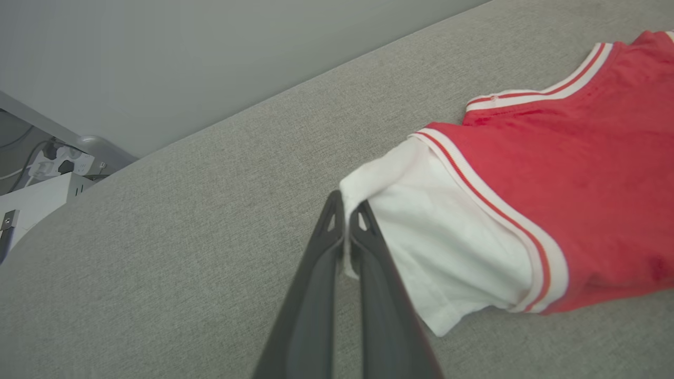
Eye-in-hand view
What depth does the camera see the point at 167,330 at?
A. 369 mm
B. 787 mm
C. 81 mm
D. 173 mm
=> D
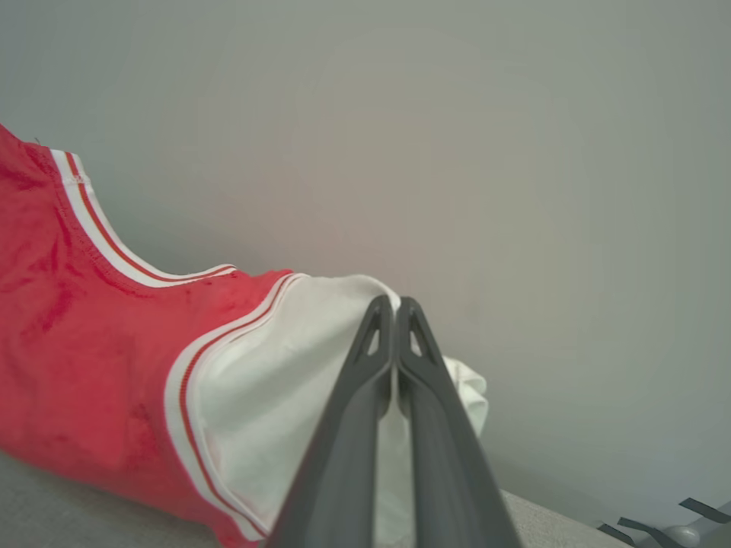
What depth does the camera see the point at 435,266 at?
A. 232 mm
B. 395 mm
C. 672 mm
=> B
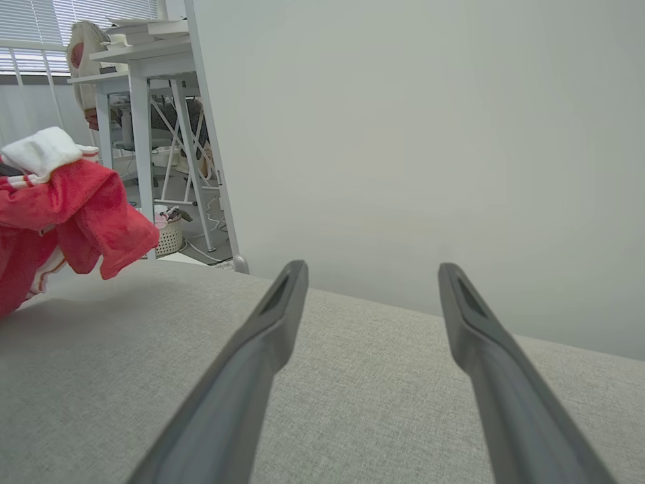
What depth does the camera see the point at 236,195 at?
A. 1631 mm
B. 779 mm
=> B
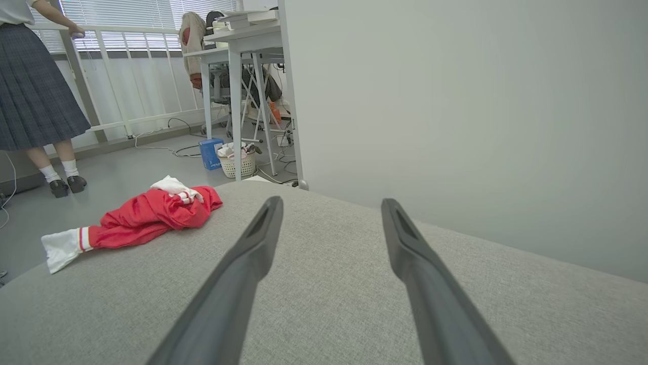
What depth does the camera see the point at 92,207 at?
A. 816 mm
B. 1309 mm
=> B
